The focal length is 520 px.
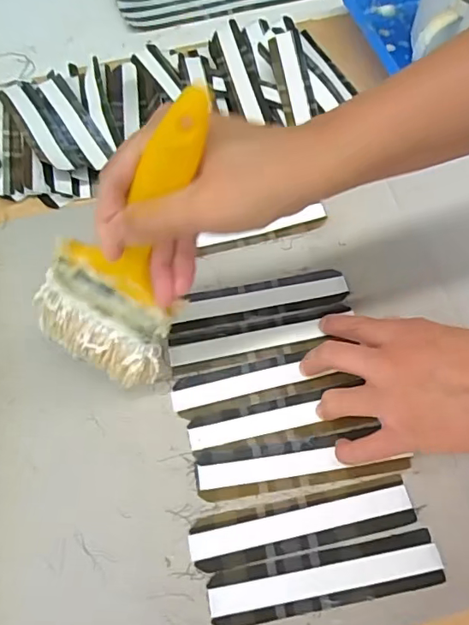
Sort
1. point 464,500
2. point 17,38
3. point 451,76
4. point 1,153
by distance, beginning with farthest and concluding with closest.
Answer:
1. point 17,38
2. point 1,153
3. point 464,500
4. point 451,76

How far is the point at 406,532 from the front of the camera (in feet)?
1.09

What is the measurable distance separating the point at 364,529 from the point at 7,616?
222 mm

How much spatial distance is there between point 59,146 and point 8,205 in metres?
0.07

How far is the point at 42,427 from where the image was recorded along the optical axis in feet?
1.19

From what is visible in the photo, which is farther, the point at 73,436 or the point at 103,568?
the point at 73,436

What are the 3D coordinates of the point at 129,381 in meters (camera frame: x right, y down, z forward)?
(-0.069, 0.045, 0.346)

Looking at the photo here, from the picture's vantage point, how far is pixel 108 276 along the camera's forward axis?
30.1 centimetres

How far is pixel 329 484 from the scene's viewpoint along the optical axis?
34.6 cm

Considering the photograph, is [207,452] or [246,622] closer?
[246,622]

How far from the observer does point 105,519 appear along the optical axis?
0.34 metres

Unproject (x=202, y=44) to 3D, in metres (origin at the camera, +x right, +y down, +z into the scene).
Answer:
(-0.033, -0.278, 0.546)

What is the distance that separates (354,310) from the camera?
406mm

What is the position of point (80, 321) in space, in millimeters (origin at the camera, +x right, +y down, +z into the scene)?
(-96, 6, 330)

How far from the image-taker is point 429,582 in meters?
0.32

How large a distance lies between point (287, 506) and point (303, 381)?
0.286 feet

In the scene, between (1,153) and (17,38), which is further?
(17,38)

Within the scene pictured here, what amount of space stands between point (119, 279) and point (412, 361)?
0.18 metres

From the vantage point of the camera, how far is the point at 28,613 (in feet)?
1.02

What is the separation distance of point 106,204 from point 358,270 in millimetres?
228

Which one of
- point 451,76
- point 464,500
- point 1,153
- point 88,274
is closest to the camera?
point 451,76

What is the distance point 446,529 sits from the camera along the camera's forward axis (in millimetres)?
330

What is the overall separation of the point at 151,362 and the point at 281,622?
0.17 m
